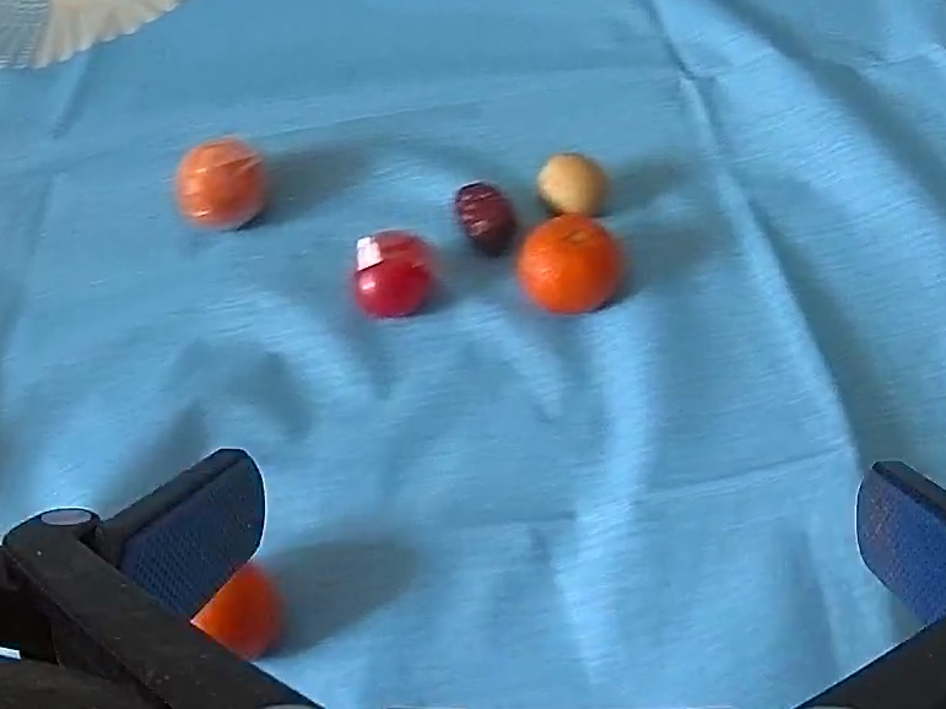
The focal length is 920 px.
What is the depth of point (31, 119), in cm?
42.2
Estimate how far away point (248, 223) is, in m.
0.362
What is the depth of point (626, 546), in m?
0.257
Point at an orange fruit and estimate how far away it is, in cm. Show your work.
Location: (572, 259)
Endpoints: (526, 291), (614, 238)
Size in pixels = √((614 - 526)² + (291 - 238)²) = 103 px
True size ≈ 3.6 cm
Depth = focal length · true size / size in pixels = 920 · 3.6 / 103 = 32.2 cm
